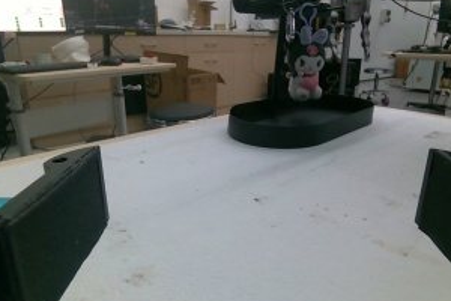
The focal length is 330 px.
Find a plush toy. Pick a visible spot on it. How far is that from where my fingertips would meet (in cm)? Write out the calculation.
Where the fingertips would meet: at (256, 164), depth: about 11.4 cm
Plush toy: at (304, 56), depth: about 52.7 cm
Ahead = object depth - fingertip depth = 52.7 - 11.4 = 41.3 cm
Right of the fingertips: about 11.2 cm
Down from the fingertips: about -14.7 cm
Total distance = sqrt(ahead^2 + right^2 + down^2) = sqrt(41.3^2 + 11.2^2 + (-14.7)^2) = 45.2 cm
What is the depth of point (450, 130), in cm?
51.3
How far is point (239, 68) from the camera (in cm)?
329.9
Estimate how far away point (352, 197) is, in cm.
29.1
